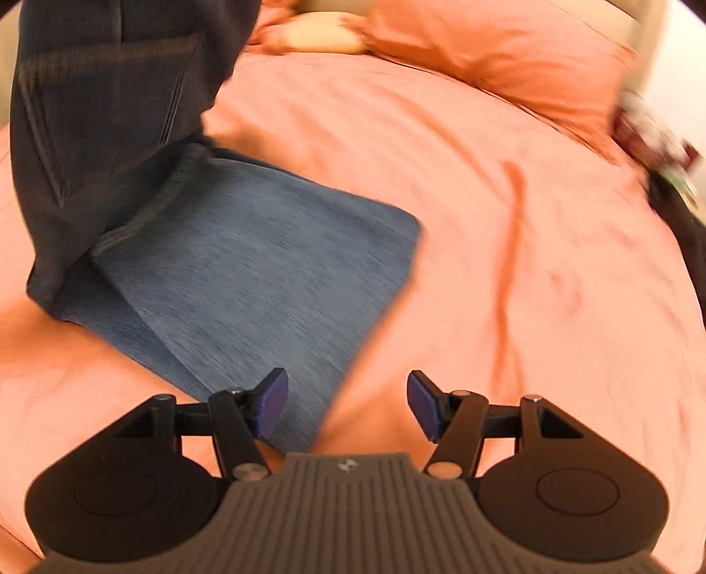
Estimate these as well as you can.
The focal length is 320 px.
**How much distance separates the camera from pixel (456,202)?
[A] 1490 mm
[B] 715 mm
[C] 3104 mm
[D] 343 mm**
D

**For the log: distance between pixel (456,202) and pixel (373,429)?
[A] 688 mm
[B] 257 mm
[C] 157 mm
[D] 421 mm**
B

**How far into the scene is pixel (356,405), counting from the camera?
[A] 102 mm
[B] 47 mm
[C] 223 mm**
C

**How far are pixel (144,239) and pixel (356,405) from each other?
[A] 243 mm
[B] 1616 mm
[C] 860 mm
[D] 457 mm**
A

**How far does pixel (270,333) lie from the point of view of this shot?
[A] 64 mm
[B] 99 mm
[C] 233 mm
[D] 152 mm**
C

**What's the camera's distance to pixel (144,239)?
[A] 169 mm
[B] 266 mm**
B

**what is distance of pixel (463,189) to the camera
[A] 202 mm
[B] 357 mm
[C] 65 mm
[D] 114 mm**
B

